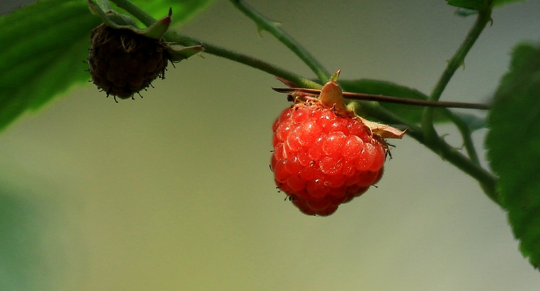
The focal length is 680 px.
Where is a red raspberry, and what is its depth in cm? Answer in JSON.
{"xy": [325, 155], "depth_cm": 8.7}
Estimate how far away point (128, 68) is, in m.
0.086
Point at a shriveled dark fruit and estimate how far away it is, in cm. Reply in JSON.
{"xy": [125, 60], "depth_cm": 8.5}
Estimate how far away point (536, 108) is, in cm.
8.0
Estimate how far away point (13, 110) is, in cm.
11.1
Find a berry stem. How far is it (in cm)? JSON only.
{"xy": [439, 149], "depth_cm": 9.9}
